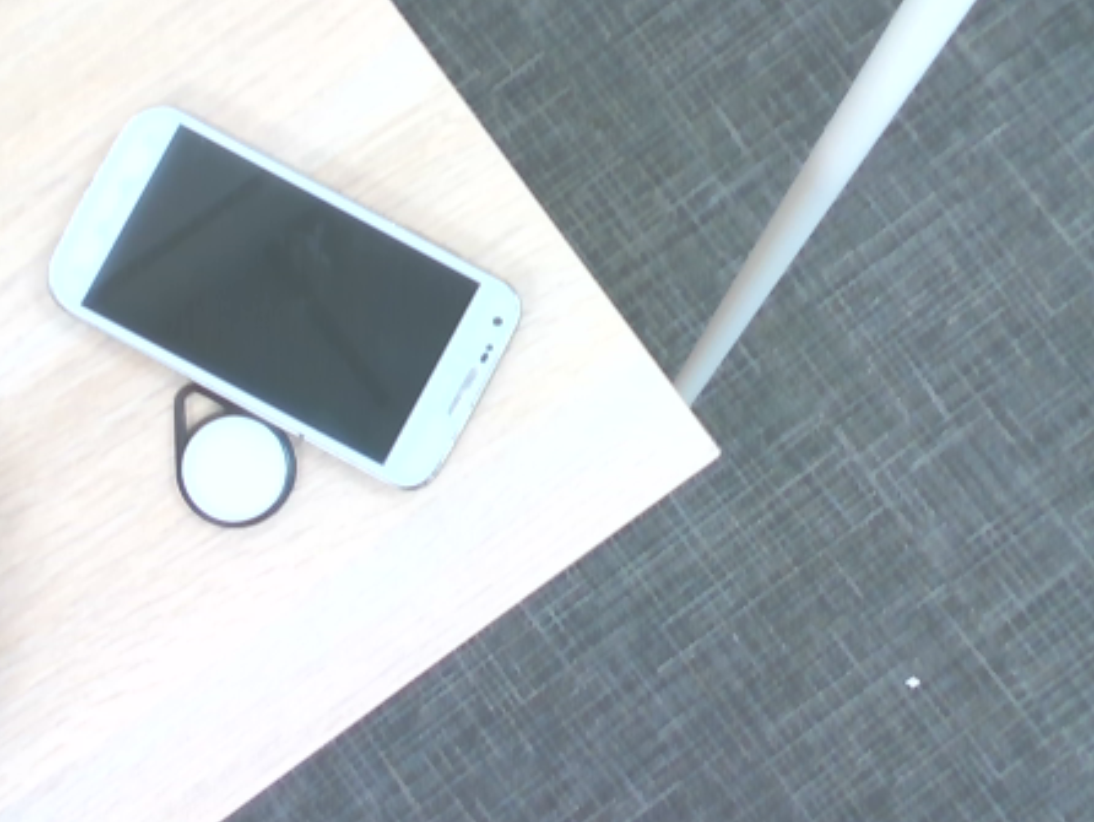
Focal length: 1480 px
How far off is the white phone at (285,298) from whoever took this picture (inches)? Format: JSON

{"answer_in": 17.1}

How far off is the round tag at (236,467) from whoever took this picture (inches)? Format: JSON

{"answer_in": 17.3}

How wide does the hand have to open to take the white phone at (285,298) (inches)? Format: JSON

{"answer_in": 2.7}

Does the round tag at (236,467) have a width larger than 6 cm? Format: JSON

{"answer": false}

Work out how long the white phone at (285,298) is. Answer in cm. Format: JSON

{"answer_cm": 13.0}

